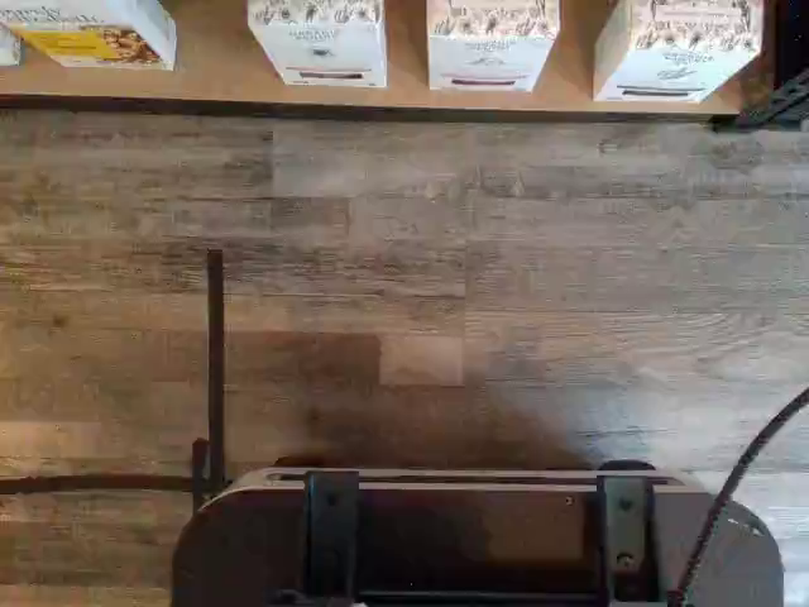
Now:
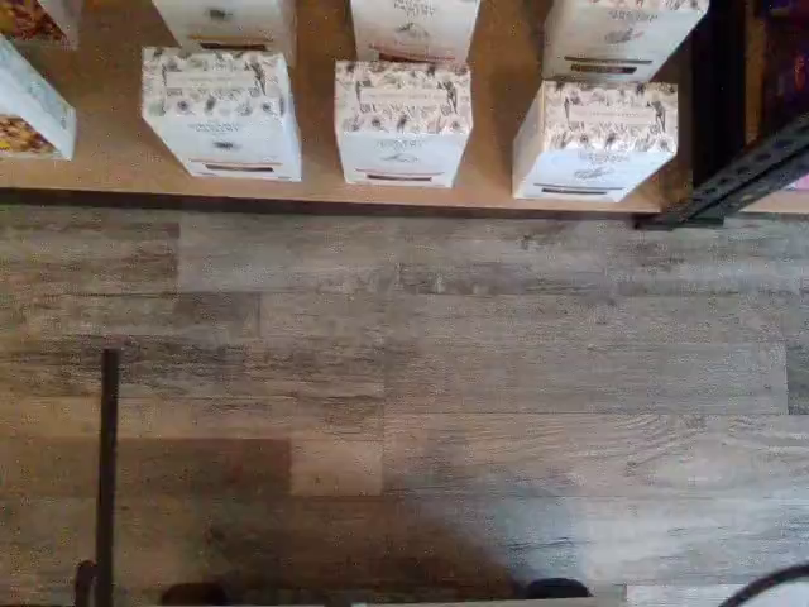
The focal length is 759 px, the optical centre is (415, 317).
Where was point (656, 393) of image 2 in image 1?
[728, 293]
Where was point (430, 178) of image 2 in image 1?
[513, 82]
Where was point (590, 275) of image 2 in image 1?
[667, 177]
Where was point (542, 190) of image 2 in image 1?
[624, 92]
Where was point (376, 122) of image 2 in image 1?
[466, 25]
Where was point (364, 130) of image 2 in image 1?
[454, 34]
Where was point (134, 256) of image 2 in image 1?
[233, 162]
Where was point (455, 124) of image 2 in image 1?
[543, 26]
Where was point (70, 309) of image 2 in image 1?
[176, 212]
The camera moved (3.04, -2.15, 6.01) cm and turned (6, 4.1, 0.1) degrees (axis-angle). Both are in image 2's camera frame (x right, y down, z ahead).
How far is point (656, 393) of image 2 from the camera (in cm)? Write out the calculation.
Match in image 1: (728, 293)
Lens distortion: small
Corrected for the turn = (728, 293) rotated by (-6, -4.1, -0.1) degrees = (667, 372)
Disparity in y = 372 − 393 = -21 px
Pixels from centre = 372 − 317 = 55 px
Depth = (focal length × move down − pixels from centre × move ahead) ÷ disparity = (759 × (-2.15) − 55 × 6.01) ÷ (-21) = (-1631.85 − 330.55) ÷ (-21) = -1962.4 ÷ (-21) = 93.4 cm
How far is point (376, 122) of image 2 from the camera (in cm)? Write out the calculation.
Match in image 1: (466, 25)
Lens distortion: small
Corrected for the turn = (466, 25) rotated by (-6, -4.1, -0.1) degrees = (410, 114)
Disparity in x = 410 − 376 = 34 px
Pixels from centre = 410 − 415 = -5 px
Depth = (focal length × move right − pixels from centre × move ahead) ÷ disparity = (759 × 3.04 − (-5) × 6.01) ÷ 34 = (2307.36 − (-30.05)) ÷ 34 = 2337.41 ÷ 34 = 68.7 cm
